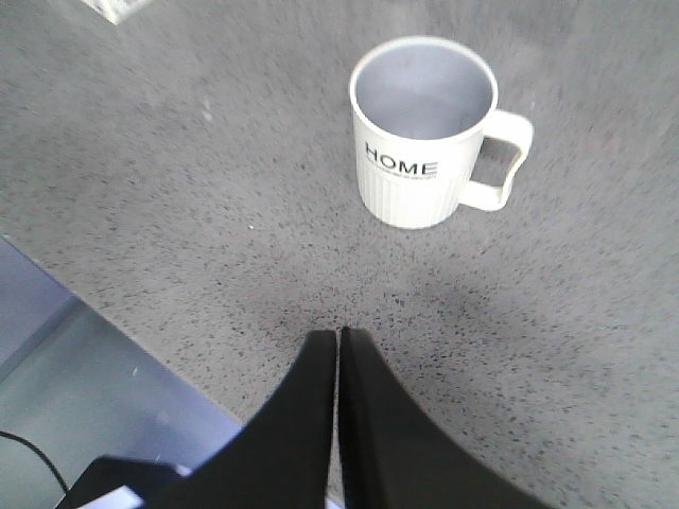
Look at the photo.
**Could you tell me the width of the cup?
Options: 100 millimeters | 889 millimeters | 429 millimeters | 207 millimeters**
100 millimeters

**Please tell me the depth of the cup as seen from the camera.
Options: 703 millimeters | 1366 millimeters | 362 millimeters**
362 millimeters

